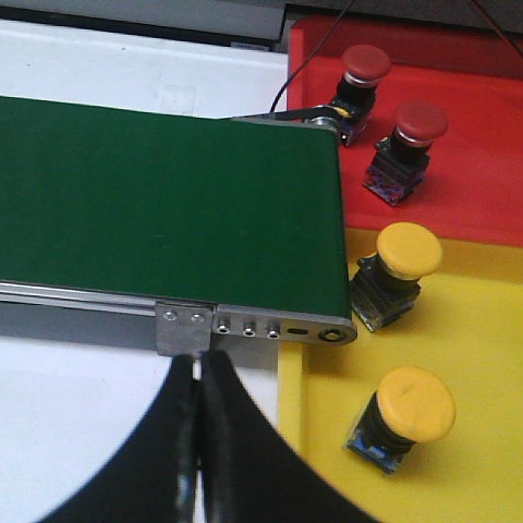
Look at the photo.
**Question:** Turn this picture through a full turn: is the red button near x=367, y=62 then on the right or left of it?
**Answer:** right

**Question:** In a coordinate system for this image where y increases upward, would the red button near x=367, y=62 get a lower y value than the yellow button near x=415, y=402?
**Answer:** no

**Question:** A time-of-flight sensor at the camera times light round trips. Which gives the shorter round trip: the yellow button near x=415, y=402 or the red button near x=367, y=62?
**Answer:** the yellow button

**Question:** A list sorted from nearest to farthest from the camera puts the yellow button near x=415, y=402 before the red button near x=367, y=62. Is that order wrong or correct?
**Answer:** correct

